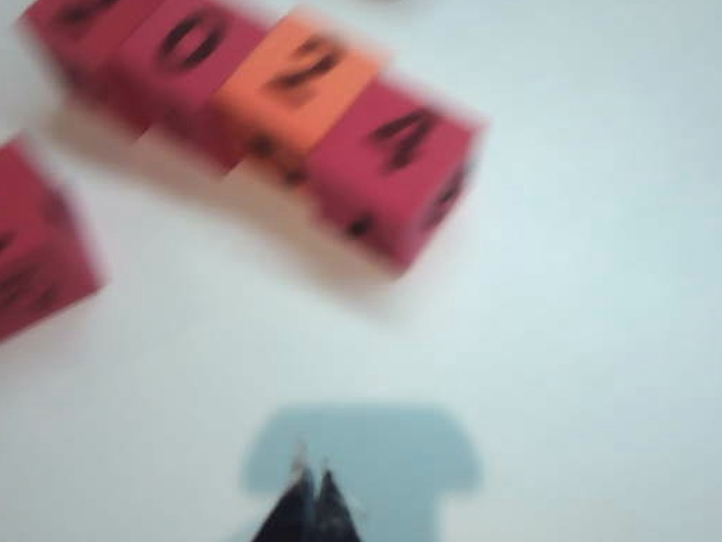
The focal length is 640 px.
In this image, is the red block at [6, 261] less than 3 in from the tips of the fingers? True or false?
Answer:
false
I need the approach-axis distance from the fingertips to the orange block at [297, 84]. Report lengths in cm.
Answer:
Something like 19.2 cm.
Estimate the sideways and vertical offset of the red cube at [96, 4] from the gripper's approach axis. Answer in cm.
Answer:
The sideways and vertical offset from the gripper's axis to the red cube at [96, 4] is 11.8 cm to the left and 2.2 cm up.
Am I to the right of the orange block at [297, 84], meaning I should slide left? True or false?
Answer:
true
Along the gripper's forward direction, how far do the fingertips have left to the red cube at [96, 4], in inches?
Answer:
9.0 in.
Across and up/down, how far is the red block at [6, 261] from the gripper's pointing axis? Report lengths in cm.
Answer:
Move the gripper 12.9 cm to the left and 4.9 cm down.
